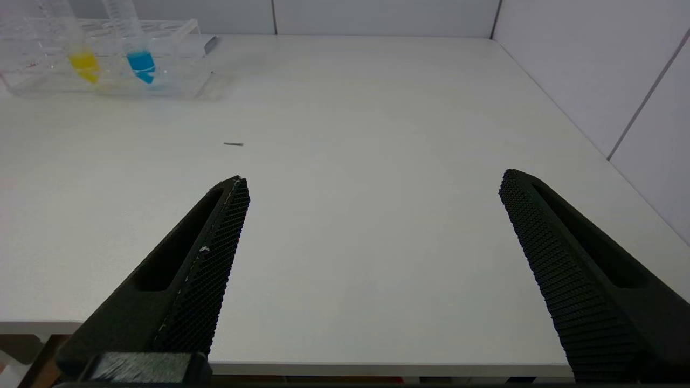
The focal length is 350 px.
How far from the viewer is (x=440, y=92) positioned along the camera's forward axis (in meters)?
0.513

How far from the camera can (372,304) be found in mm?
258

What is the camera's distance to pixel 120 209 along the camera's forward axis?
1.082ft

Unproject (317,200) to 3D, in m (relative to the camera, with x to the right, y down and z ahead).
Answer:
(-0.029, 0.001, 0.339)

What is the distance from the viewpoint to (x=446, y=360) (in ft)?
0.757

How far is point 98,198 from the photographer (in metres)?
0.341

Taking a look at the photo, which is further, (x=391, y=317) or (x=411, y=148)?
(x=411, y=148)

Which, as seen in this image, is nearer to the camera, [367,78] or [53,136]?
[53,136]

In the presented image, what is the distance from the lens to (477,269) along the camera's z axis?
0.919 feet

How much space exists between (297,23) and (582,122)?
52.7 centimetres

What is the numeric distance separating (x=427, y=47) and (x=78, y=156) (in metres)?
0.567

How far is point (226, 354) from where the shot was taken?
0.232 m

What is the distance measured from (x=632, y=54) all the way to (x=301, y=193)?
354mm

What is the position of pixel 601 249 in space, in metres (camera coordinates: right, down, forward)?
(0.060, 0.012, 0.083)

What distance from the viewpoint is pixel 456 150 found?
1.320 feet

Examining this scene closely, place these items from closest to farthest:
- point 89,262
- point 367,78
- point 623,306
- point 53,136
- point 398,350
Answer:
point 623,306
point 398,350
point 89,262
point 53,136
point 367,78

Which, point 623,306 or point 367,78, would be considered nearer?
point 623,306

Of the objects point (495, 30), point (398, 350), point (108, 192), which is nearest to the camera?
point (398, 350)

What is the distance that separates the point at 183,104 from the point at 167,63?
0.063m

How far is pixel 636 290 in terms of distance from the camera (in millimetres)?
71

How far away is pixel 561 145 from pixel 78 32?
2.030 ft

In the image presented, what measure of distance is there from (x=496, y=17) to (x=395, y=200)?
535mm

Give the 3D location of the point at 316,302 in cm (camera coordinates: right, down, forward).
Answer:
(-2.3, 7.7, 26.0)
